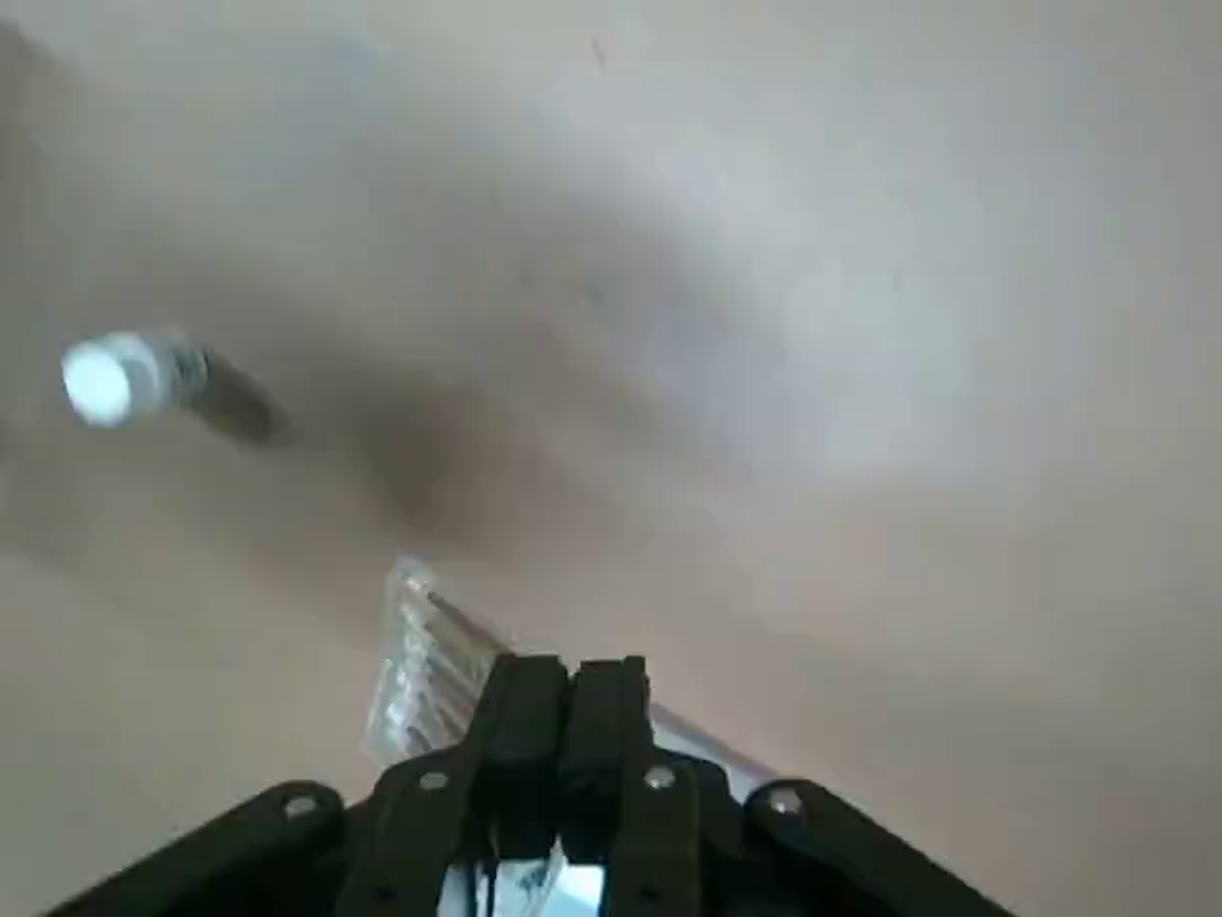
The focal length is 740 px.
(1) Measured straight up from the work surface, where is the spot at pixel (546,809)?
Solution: Its height is 0.268m.
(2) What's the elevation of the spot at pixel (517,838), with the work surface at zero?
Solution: Its height is 0.268m.
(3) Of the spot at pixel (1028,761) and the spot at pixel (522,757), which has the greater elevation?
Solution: It's the spot at pixel (522,757).
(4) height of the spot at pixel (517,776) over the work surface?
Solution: Its height is 0.269m.
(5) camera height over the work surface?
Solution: The camera is at 0.360m.
